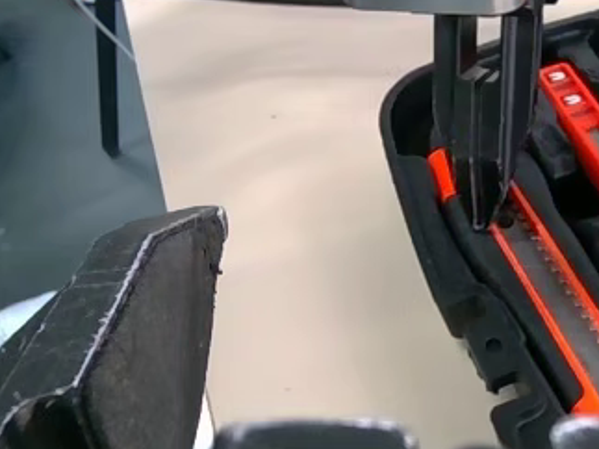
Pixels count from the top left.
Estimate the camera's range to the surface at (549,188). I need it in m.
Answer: around 0.252m
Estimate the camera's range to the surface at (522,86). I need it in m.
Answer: around 0.202m
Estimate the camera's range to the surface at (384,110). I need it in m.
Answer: around 0.269m
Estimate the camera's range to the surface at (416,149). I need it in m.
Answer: around 0.272m
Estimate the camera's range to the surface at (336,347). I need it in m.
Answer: around 0.248m
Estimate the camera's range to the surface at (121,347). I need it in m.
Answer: around 0.068m
